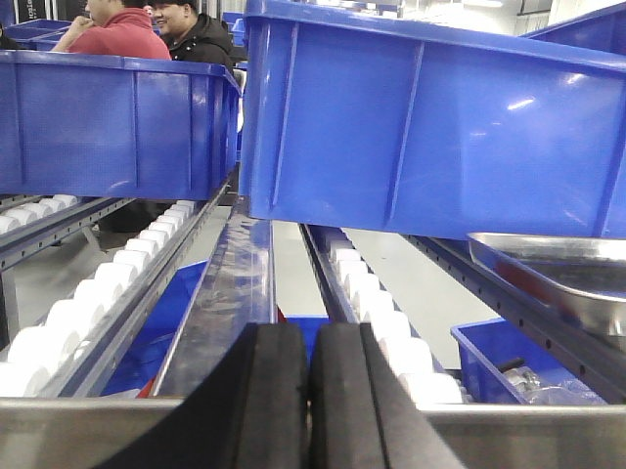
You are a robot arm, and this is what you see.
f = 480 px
distance from camera to the spot at x=368, y=345?
1) 16.8 centimetres 2) 9.1 centimetres 3) 2.6 centimetres 4) 4.9 centimetres
Answer: 2)
Distance of the spot at x=363, y=402 from the lens?
1) 33.2 centimetres 2) 15.8 centimetres 3) 7.5 centimetres
Answer: 3)
From the camera, how far is the spot at x=582, y=150?
1) 41.8 centimetres 2) 11.9 centimetres 3) 22.3 centimetres
Answer: 1)
How far back from the lens is the spot at x=325, y=369?
1) 5.1 centimetres 2) 8.3 centimetres
Answer: 2)
From the spot at x=268, y=68, how far is the spot at x=368, y=345?
1) 31.3 centimetres 2) 51.7 centimetres
Answer: 1)
Estimate the true distance between the spot at x=363, y=402 and the spot at x=68, y=376.
1) 21.4 centimetres 2) 12.2 centimetres
Answer: 1)
